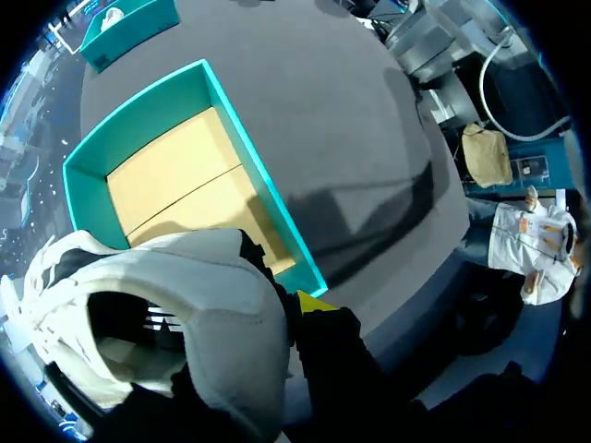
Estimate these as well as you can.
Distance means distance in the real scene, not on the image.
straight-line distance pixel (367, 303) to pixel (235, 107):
20.4 inches
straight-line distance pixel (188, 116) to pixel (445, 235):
29.1 inches
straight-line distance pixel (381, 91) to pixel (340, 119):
7.5 inches
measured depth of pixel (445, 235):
18.0 inches
